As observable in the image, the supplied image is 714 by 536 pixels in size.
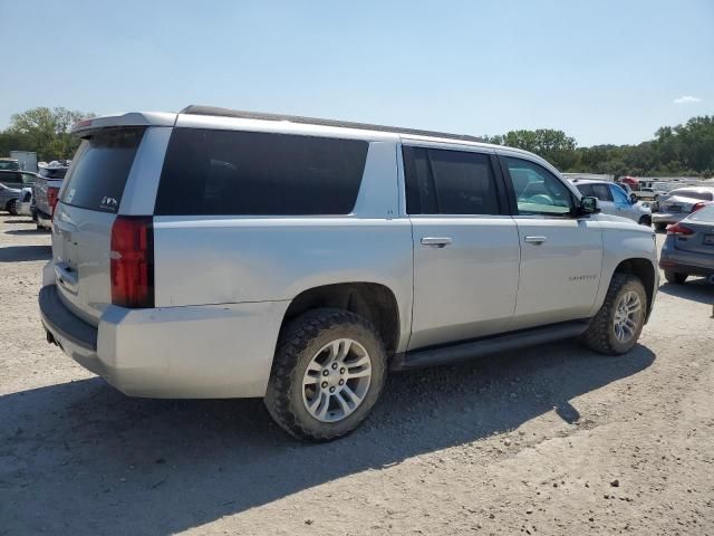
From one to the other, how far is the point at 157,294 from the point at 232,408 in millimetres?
1492

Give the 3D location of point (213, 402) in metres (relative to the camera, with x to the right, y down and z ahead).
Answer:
(-1.03, 0.96, 4.24)

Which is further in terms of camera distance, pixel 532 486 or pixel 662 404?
pixel 662 404

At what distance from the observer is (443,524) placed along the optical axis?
292cm

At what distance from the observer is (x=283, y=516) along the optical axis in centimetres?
293

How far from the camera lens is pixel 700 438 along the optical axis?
13.0ft

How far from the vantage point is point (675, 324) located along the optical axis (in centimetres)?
712

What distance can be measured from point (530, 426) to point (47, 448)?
10.1 feet

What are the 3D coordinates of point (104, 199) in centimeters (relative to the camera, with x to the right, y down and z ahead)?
(-142, -38, 332)

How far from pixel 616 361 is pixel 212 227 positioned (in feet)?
13.7

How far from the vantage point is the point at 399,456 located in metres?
3.58

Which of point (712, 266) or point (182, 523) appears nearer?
point (182, 523)

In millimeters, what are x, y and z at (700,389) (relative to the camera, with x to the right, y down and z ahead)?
(2815, 993, 4863)

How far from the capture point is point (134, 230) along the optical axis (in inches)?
115

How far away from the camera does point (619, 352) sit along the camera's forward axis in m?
5.68

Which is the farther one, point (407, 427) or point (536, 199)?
point (536, 199)

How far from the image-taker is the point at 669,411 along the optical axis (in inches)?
173

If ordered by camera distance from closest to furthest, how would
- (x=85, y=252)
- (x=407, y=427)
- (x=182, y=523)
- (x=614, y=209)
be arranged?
(x=182, y=523) < (x=85, y=252) < (x=407, y=427) < (x=614, y=209)

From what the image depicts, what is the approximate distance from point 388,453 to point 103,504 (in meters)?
1.60

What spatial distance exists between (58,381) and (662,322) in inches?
260

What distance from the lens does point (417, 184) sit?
4047 mm

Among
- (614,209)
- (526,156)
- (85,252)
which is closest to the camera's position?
(85,252)

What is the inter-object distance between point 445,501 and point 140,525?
152 cm
